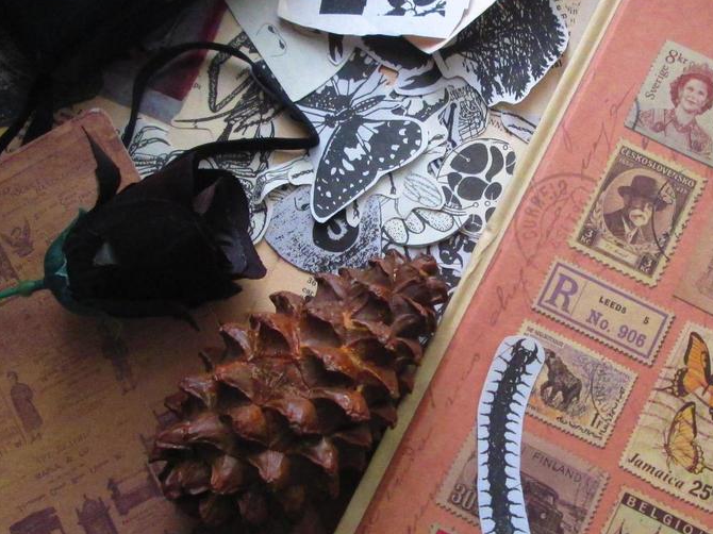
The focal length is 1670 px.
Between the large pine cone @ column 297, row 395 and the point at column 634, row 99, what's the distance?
about 143 millimetres

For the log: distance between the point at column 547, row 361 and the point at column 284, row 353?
about 84 millimetres

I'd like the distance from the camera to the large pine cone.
about 463 millimetres

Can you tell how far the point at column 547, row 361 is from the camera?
about 506 millimetres

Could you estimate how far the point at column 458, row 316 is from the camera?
about 508 millimetres

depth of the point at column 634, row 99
about 519 millimetres

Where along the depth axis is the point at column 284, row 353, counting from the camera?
about 469 millimetres

